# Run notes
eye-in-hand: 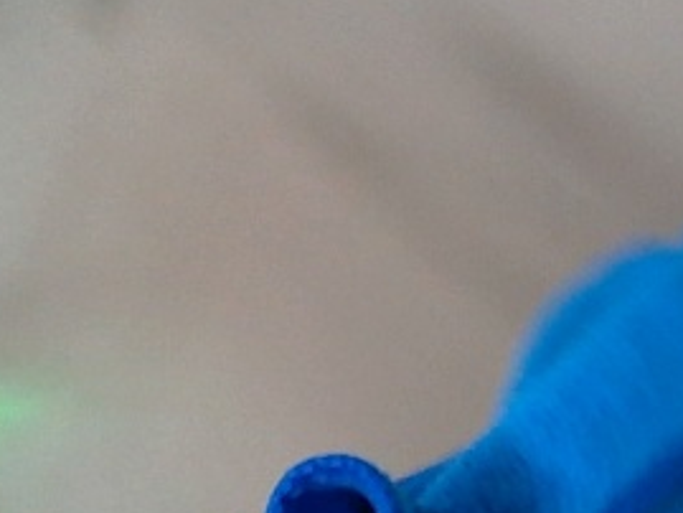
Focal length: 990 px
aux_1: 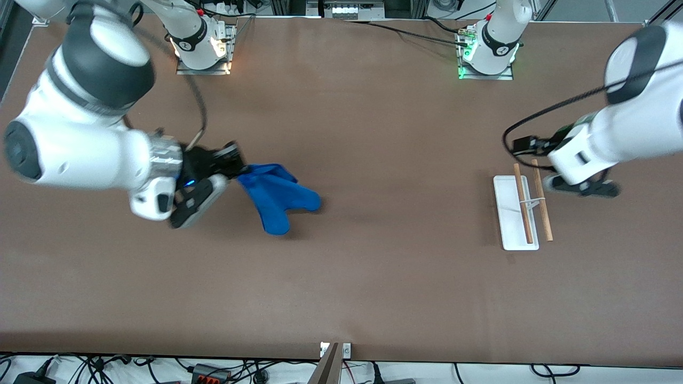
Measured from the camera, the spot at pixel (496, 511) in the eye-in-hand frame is 16 cm away.
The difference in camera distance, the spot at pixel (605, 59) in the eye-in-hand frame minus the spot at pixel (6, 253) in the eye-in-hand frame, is -38 cm.
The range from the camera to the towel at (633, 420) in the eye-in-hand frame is 18 cm.
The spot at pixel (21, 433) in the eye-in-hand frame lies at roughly 91 cm from the camera.
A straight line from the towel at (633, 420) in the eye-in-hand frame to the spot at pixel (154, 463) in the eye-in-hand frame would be 66 cm long.
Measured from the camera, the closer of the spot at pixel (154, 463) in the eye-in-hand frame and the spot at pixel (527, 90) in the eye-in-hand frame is the spot at pixel (527, 90) in the eye-in-hand frame.
